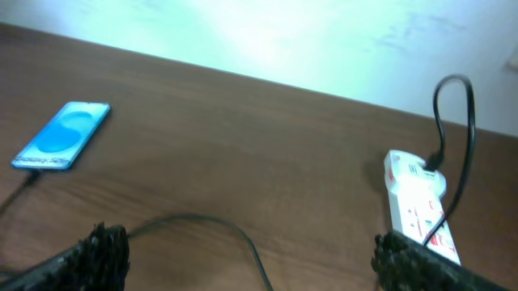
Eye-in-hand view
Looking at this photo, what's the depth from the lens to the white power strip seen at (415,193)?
34.9 cm
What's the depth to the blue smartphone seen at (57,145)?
38.0 cm
